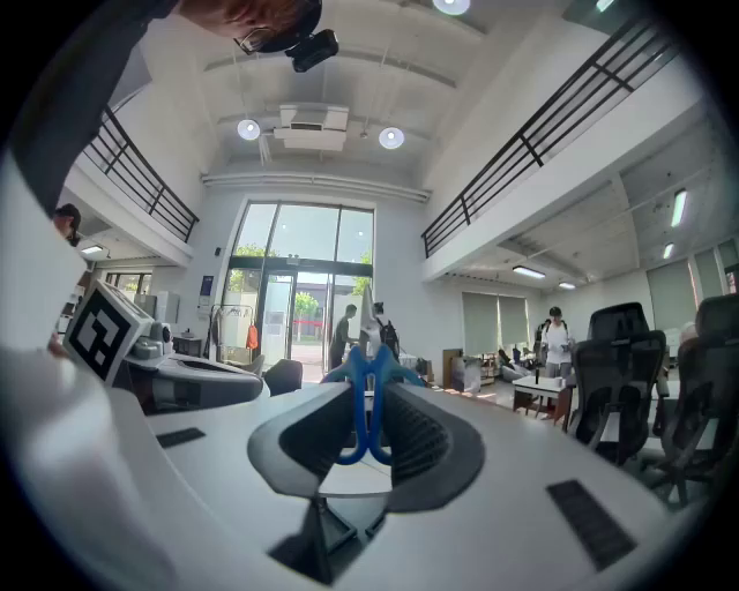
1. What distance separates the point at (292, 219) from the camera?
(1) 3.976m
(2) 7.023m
1
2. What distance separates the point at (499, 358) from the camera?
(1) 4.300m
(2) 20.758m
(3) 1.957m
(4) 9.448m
1
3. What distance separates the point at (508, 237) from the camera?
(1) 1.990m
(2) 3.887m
1
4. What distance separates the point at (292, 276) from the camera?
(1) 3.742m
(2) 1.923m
1
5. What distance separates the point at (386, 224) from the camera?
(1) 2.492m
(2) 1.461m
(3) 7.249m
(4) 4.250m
4
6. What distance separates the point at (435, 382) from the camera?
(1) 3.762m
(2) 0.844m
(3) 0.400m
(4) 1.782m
1
